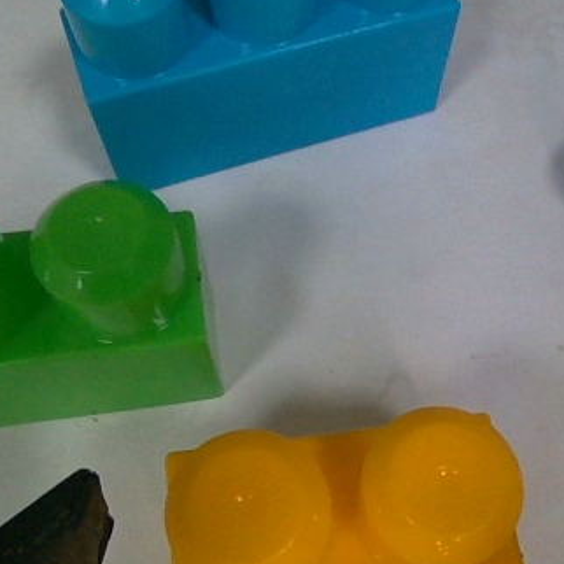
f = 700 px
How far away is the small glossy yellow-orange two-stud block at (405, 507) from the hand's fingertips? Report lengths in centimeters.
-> 0.9 cm
